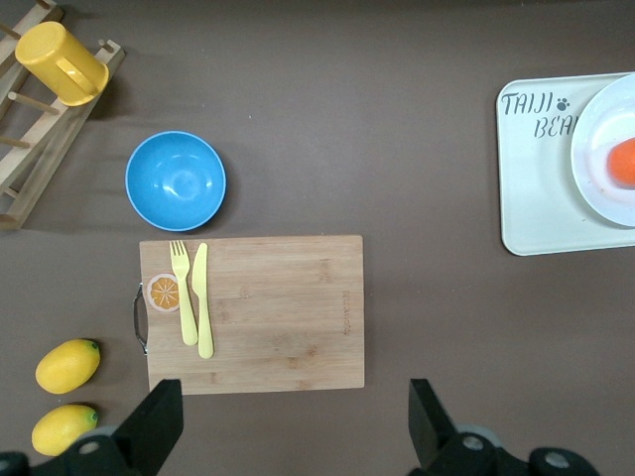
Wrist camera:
<question>Tell me how much farther the gripper must advance to line up with the wooden cutting board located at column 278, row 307. I need it in millimeters. Number only.</question>
<answer>407</answer>
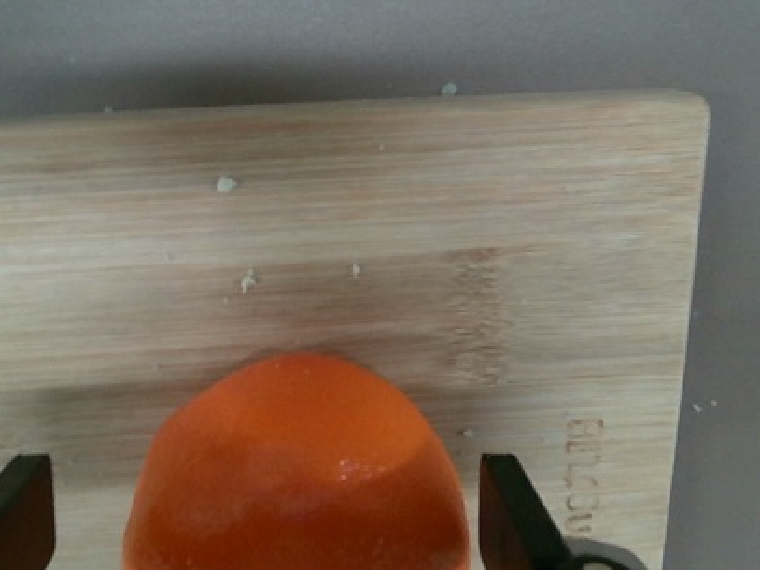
<question>Tell me how much farther the gripper must advance to line up with the cutting board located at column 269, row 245. I need it in millimeters. Number only.</question>
<answer>12</answer>
